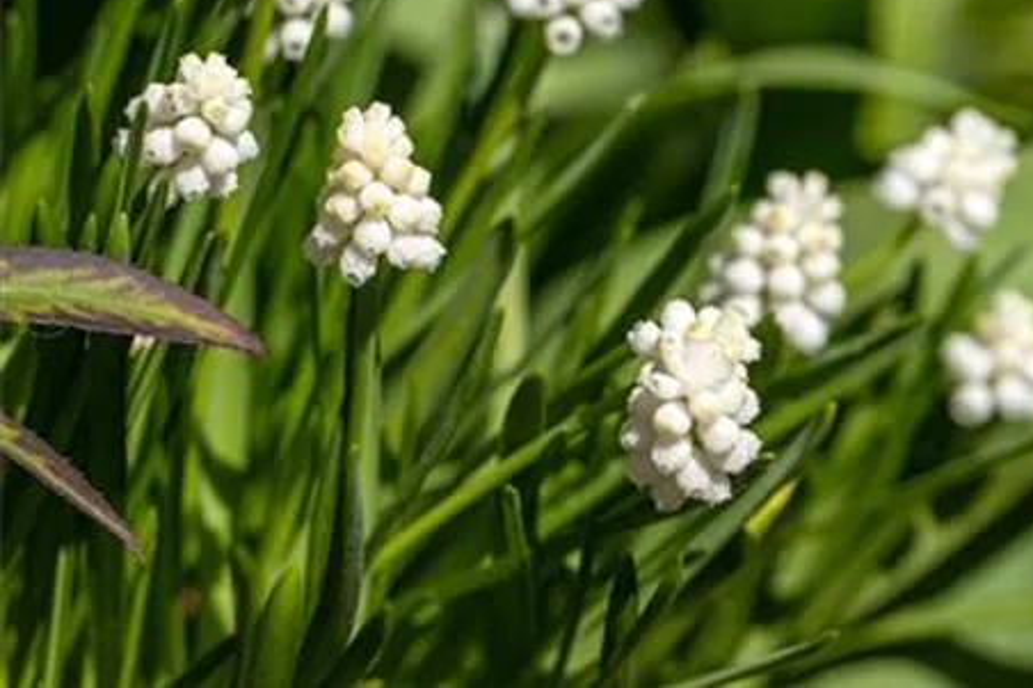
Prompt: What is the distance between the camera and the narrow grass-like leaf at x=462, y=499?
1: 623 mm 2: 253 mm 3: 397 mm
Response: 1

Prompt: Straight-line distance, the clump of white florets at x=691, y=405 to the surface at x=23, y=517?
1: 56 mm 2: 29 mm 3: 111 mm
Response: 3

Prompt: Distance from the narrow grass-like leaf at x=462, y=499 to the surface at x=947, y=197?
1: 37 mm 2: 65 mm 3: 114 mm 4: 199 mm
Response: 3

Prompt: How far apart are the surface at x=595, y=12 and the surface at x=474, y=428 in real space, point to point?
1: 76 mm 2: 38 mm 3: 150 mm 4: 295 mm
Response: 1

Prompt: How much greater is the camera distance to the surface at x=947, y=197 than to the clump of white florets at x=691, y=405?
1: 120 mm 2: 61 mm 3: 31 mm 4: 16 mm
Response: 1

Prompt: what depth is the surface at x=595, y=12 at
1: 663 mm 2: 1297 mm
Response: 1

